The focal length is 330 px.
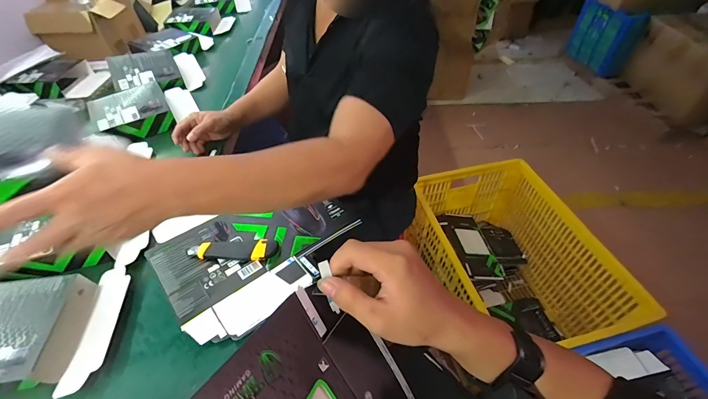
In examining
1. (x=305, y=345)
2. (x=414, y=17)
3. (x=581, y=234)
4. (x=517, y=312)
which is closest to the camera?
(x=305, y=345)

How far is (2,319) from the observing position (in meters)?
0.492

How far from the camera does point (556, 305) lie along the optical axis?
4.380 feet

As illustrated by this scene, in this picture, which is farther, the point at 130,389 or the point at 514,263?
the point at 514,263

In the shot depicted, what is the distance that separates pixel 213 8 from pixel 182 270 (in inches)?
54.16

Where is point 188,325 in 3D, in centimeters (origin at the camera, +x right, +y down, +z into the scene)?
(-26.3, 19.9, 52.5)

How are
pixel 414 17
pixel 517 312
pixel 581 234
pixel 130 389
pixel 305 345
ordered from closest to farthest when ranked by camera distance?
pixel 305 345, pixel 130 389, pixel 414 17, pixel 581 234, pixel 517 312

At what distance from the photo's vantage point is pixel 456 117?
228.1 cm

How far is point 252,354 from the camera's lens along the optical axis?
0.230 metres

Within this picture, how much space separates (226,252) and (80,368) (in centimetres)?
25.6

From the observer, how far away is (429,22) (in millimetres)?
633

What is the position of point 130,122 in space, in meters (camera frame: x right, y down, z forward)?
(-0.583, -0.202, 0.865)

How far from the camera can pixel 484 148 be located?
229.1 cm

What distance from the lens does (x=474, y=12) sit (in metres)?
1.891

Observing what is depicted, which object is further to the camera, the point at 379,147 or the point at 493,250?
the point at 493,250

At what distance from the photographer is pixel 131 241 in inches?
25.17

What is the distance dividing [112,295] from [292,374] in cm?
48.2

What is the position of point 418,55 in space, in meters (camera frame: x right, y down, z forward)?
(0.132, -0.295, 0.679)

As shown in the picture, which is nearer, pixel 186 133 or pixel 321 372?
pixel 321 372

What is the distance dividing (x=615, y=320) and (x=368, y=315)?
1192mm

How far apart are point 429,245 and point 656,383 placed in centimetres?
69.5

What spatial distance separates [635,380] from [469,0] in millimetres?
1856

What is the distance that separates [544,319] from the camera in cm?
131.0
